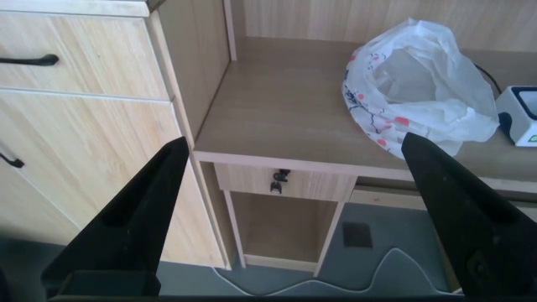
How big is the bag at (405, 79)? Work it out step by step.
True size ≈ 28.3 cm
Endpoints: (375, 37), (457, 152)
Size in pixels = √((457 − 375)² + (152 − 37)²) = 141 px
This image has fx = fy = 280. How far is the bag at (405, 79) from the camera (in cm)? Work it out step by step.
Depth = focal length × true size ÷ size in pixels = 280 × 28.3 ÷ 141 = 56.2 cm
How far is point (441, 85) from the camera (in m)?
0.577
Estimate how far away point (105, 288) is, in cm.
6.3
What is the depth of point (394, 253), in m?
1.043
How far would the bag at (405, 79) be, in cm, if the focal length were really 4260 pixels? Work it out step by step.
Depth = focal length × true size ÷ size in pixels = 4260 × 28.3 ÷ 141 = 855.0 cm
